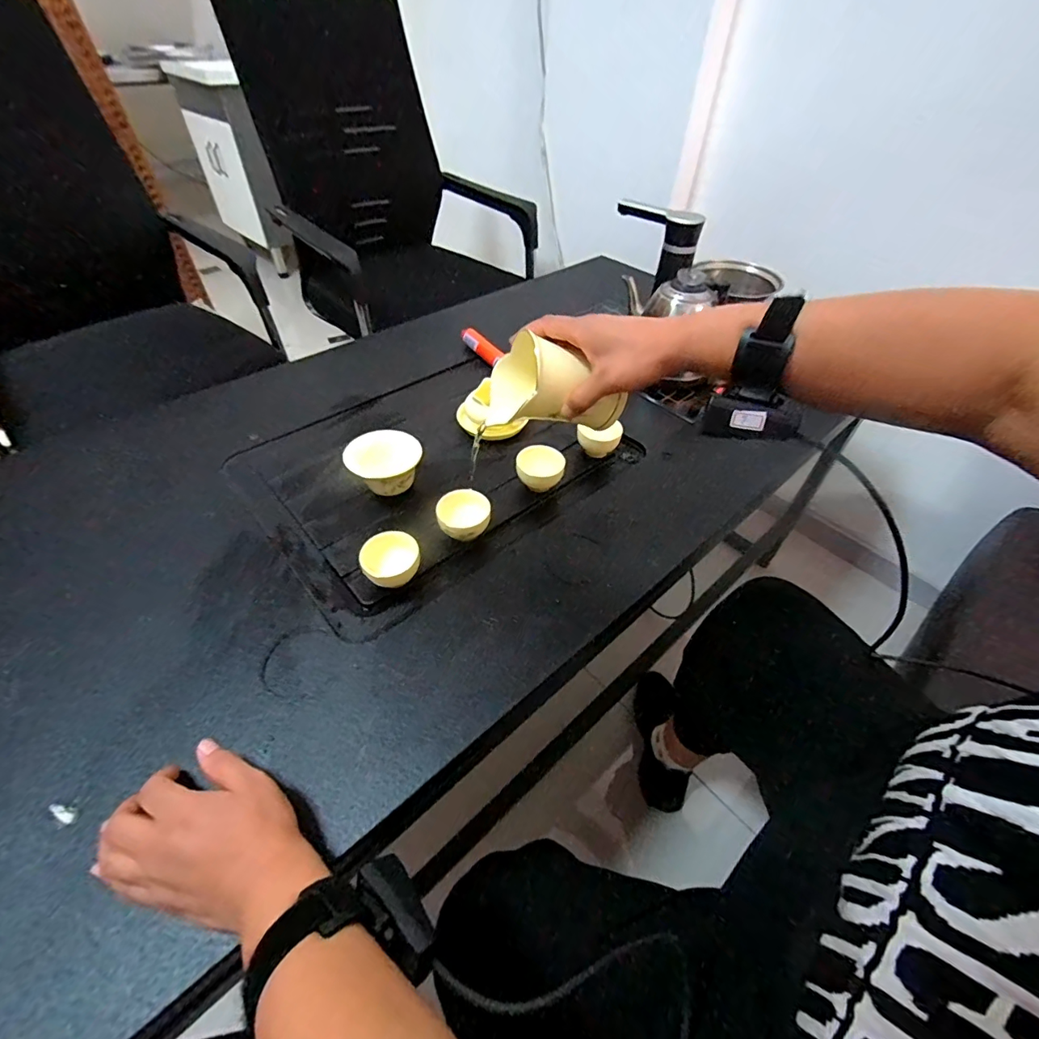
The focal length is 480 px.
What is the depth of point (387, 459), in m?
0.559
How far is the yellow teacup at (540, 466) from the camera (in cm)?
61.8
